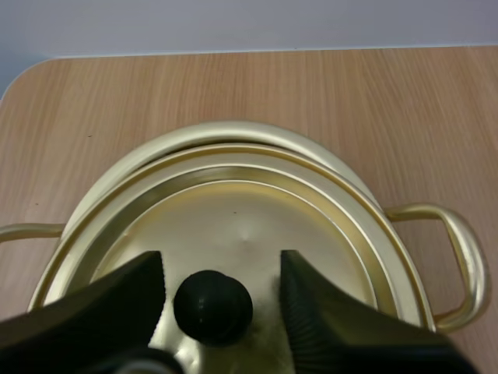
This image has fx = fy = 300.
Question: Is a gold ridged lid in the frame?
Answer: yes

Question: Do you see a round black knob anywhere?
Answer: yes

